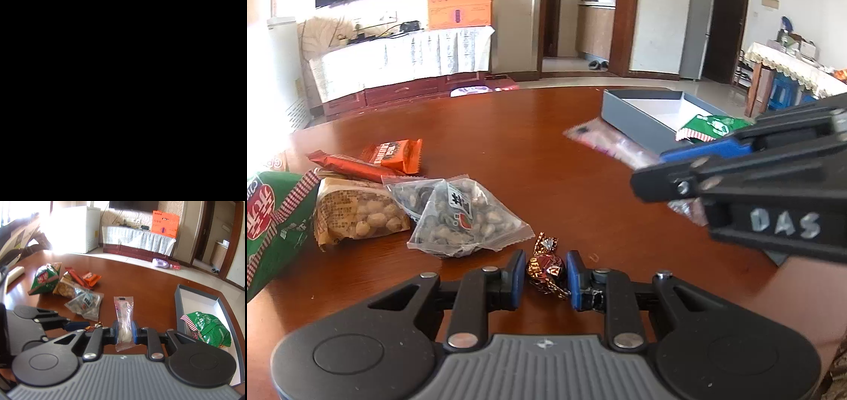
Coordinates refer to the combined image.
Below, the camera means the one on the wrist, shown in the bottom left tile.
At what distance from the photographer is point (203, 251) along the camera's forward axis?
8.759 feet

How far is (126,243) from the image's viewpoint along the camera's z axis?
5.789ft

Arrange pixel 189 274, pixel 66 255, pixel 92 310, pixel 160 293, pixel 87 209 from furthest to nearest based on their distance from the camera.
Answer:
pixel 189 274 → pixel 87 209 → pixel 66 255 → pixel 160 293 → pixel 92 310

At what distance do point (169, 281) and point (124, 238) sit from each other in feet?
5.336

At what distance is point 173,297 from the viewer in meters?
0.335

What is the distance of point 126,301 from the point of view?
150 millimetres

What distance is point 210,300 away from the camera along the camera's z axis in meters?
0.307

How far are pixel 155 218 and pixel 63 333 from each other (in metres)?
1.842

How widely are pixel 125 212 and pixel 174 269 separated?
144.0cm

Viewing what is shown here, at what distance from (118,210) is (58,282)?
2.281 meters

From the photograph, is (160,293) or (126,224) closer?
(160,293)

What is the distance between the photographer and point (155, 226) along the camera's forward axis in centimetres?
144.7

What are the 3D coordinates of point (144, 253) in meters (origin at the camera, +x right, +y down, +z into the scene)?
(0.373, -0.789, 1.776)

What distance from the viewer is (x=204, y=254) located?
8.903 ft

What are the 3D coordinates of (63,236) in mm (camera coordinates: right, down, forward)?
(-1124, -1202, 1730)

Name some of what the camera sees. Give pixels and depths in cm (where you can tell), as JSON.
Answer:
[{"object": "candy", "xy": [97, 325]}, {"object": "green snack bag", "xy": [209, 328]}, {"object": "clear sachet", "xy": [123, 307]}, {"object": "grey box", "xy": [178, 307], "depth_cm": 26.6}]

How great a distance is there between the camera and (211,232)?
7.261ft

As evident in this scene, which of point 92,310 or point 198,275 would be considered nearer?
point 92,310
